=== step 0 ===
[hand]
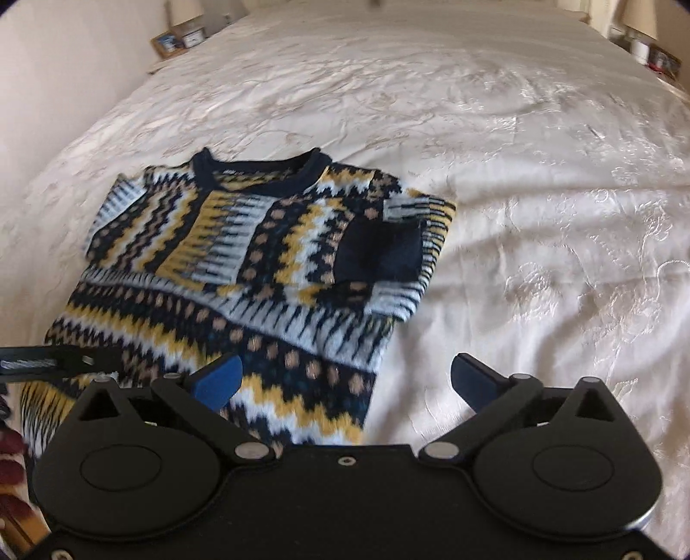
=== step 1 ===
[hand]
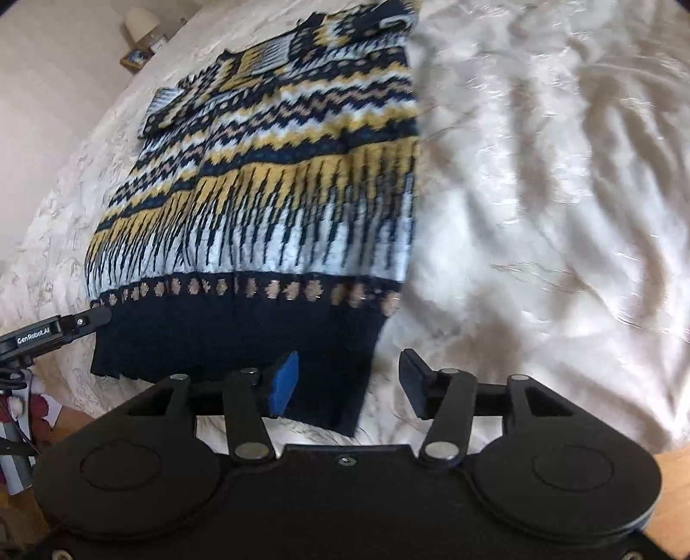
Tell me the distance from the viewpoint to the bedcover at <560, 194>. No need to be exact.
The bedcover at <560, 194> sits 0.15 metres from the camera.
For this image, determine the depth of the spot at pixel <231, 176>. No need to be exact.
The distance between the camera and the spot at pixel <231, 176> comes out to 0.24 metres.
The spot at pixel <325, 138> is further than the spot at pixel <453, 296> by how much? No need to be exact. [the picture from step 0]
The spot at pixel <325, 138> is more remote from the camera than the spot at pixel <453, 296> by 0.15 metres.
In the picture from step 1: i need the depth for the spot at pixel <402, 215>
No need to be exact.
The camera depth at the spot at pixel <402, 215> is 0.17 metres.
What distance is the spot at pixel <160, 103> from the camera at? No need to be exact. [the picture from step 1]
The range from the camera to the spot at pixel <160, 103> is 0.40 metres.
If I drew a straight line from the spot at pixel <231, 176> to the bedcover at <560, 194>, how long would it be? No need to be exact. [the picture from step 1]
Straight-line distance, the spot at pixel <231, 176> to the bedcover at <560, 194>: 0.24 metres.
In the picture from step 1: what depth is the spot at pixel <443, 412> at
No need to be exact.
The spot at pixel <443, 412> appears at a camera distance of 0.07 metres.
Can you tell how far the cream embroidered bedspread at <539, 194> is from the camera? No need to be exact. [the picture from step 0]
Seen from the camera, the cream embroidered bedspread at <539, 194> lies at a depth of 0.28 metres.
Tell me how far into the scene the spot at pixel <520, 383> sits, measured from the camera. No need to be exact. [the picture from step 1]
Relative to the camera, the spot at pixel <520, 383> sits at a depth of 0.08 metres.
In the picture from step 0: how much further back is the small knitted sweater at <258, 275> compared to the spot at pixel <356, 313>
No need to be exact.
Taking the spot at pixel <356, 313> as the reference, the small knitted sweater at <258, 275> is farther away by 0.03 metres.
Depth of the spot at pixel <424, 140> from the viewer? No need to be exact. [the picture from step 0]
The camera is separated from the spot at pixel <424, 140> by 0.35 metres.
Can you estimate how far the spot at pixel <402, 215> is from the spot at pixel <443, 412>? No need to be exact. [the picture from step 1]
The spot at pixel <443, 412> and the spot at pixel <402, 215> sit about 0.12 metres from each other.
